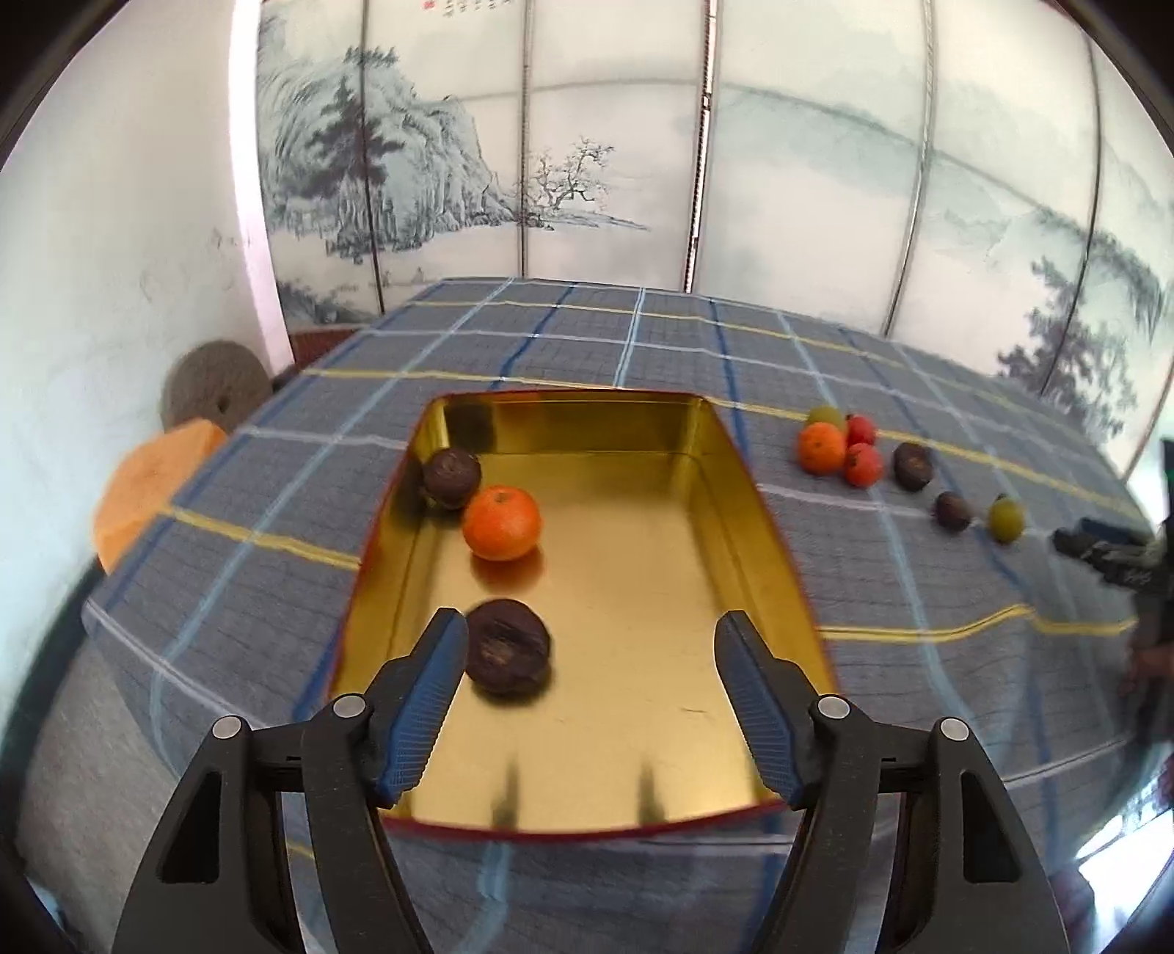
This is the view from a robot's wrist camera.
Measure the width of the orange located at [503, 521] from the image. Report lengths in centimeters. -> 4.1 centimeters.
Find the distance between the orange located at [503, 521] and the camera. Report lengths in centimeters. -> 21.8 centimeters.
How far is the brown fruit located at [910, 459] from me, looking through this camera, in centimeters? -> 29.0 centimeters.
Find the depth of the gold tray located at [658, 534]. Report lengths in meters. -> 0.253 meters.
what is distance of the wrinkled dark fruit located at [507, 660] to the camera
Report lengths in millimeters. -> 171 millimeters.
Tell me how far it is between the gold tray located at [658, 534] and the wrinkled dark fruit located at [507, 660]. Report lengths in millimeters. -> 118 millimeters.
